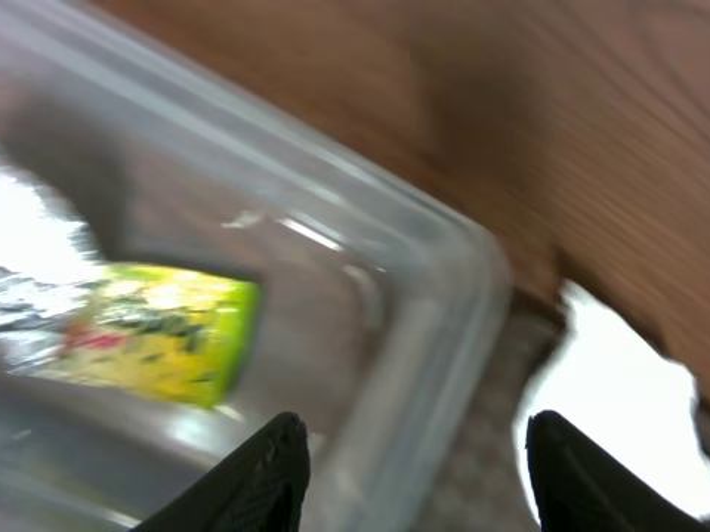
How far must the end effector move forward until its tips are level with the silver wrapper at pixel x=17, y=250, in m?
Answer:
0.101 meters
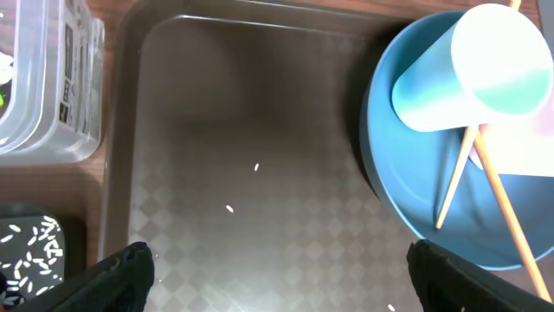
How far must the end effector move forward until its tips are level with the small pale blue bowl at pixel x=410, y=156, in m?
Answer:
0.153 meters
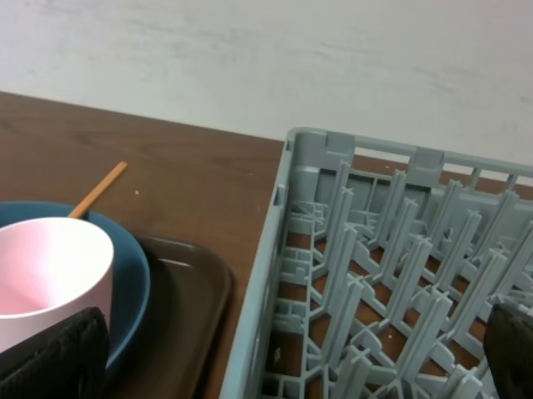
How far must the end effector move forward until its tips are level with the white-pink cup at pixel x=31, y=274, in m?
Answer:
0.123 meters
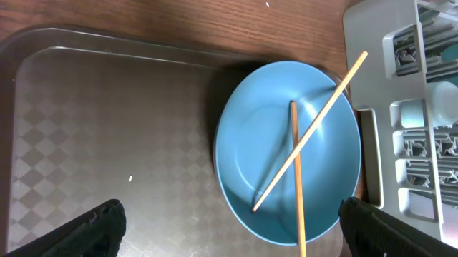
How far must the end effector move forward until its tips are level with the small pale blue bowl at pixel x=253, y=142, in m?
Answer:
0.180 meters
